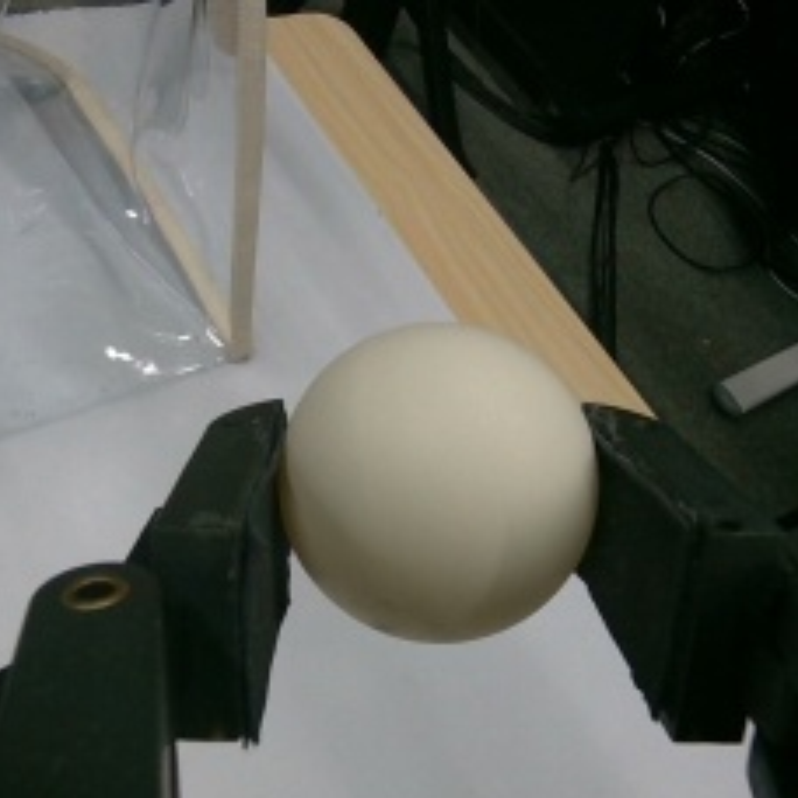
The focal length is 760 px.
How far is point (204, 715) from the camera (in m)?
0.076
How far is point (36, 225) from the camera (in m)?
0.378
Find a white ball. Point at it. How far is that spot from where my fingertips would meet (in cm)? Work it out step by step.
Where the fingertips would meet: at (429, 477), depth ≈ 11.2 cm
White ball: at (439, 463), depth ≈ 8.4 cm
Ahead = object depth - fingertip depth = 8.4 - 11.2 = -2.8 cm
Right of the fingertips ≈ -0.1 cm
Down from the fingertips ≈ -0.4 cm
Distance = sqrt(ahead^2 + right^2 + down^2) = sqrt((-2.8)^2 + (-0.1)^2 + (-0.4)^2) = 2.8 cm
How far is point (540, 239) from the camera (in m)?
1.449
